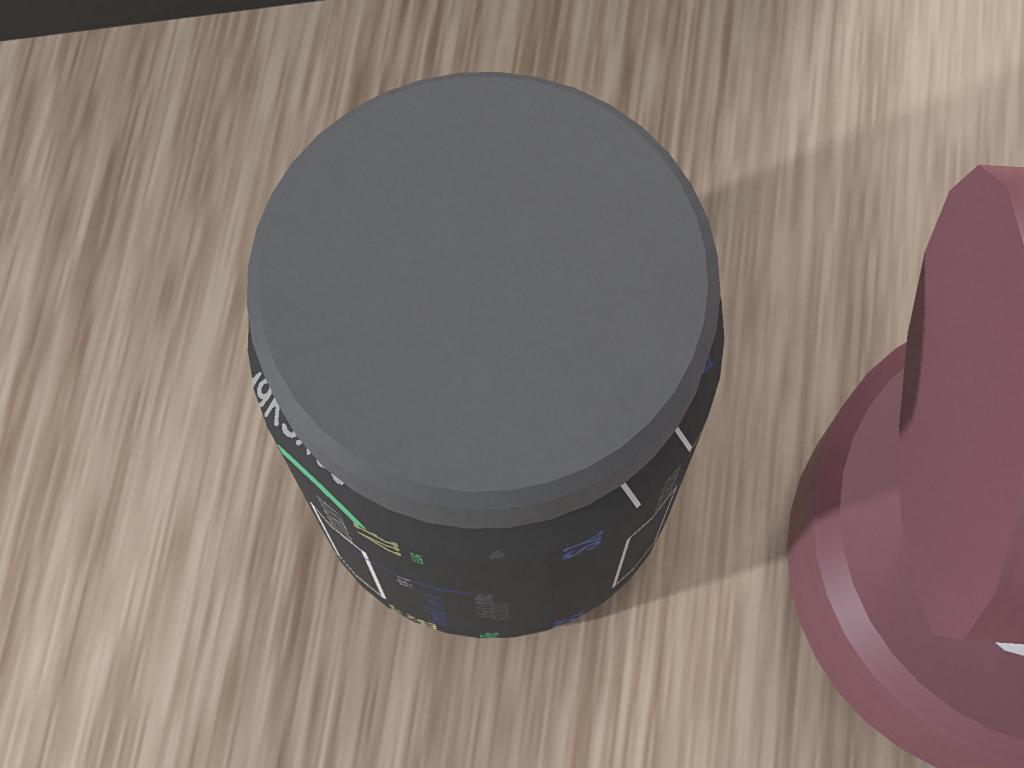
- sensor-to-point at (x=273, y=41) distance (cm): 33.4
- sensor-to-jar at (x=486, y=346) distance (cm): 20.7
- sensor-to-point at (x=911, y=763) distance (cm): 28.3
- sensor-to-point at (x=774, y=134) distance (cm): 32.6
